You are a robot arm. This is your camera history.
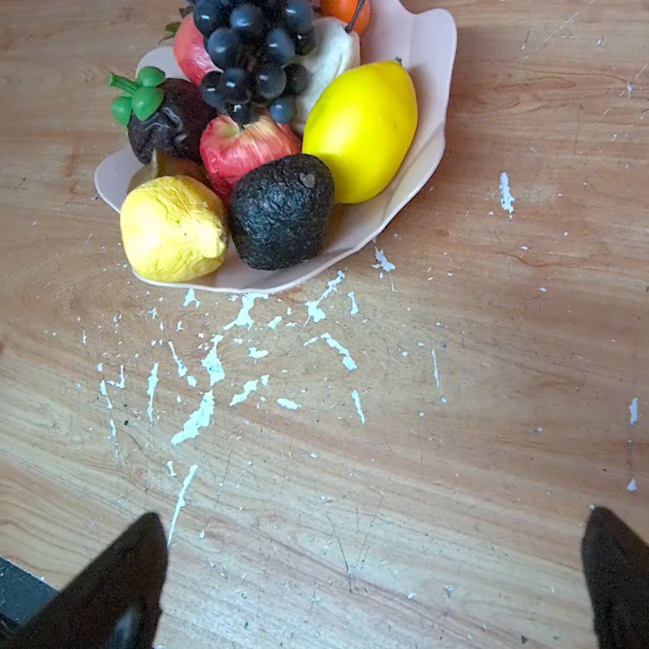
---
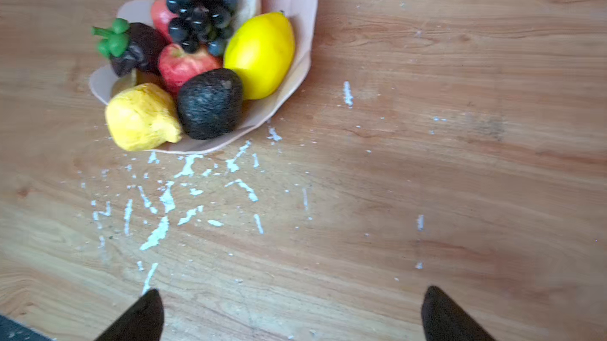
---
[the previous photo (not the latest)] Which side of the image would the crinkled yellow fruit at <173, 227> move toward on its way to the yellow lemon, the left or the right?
Right.
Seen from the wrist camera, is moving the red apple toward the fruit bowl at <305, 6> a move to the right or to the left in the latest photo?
Right.
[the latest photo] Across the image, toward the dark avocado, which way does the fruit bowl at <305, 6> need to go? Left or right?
Left.
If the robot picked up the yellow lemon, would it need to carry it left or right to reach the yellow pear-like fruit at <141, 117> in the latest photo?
Left.
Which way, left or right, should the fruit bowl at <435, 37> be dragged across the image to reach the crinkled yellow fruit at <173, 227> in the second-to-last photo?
Left.
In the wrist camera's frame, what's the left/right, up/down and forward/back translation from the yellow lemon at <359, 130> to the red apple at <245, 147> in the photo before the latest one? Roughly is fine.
7 centimeters left, then 1 centimeter down, then 2 centimeters forward.
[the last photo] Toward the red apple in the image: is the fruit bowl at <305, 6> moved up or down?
Down.
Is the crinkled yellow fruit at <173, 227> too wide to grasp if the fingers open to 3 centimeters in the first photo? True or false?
True.
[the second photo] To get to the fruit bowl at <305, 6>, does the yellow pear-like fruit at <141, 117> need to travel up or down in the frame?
Up.
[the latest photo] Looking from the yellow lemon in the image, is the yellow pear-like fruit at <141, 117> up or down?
Down.
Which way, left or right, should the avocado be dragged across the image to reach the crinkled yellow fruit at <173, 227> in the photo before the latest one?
Left.
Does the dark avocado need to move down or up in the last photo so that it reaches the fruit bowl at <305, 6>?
Up.
